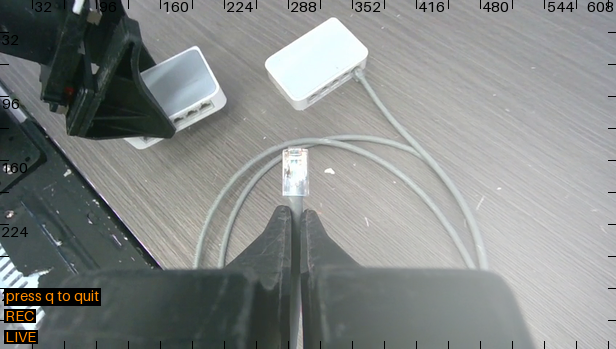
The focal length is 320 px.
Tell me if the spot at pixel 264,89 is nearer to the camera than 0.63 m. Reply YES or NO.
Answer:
YES.
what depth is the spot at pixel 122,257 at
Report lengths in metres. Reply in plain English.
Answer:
The spot at pixel 122,257 is at a depth of 0.325 m.
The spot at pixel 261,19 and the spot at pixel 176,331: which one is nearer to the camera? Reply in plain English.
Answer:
In the comparison between the spot at pixel 261,19 and the spot at pixel 176,331, the closer to the camera is the spot at pixel 176,331.
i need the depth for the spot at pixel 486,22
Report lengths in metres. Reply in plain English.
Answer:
The spot at pixel 486,22 appears at a camera distance of 0.373 m.
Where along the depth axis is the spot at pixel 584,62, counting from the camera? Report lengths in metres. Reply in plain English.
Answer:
The depth of the spot at pixel 584,62 is 0.346 m.
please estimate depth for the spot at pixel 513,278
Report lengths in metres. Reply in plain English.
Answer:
The camera's distance to the spot at pixel 513,278 comes out to 0.288 m.
